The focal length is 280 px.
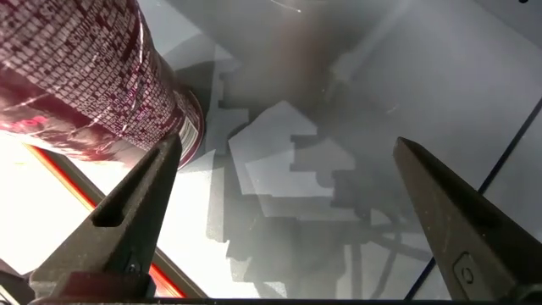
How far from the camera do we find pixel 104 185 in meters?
0.177

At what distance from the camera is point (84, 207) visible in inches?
6.87
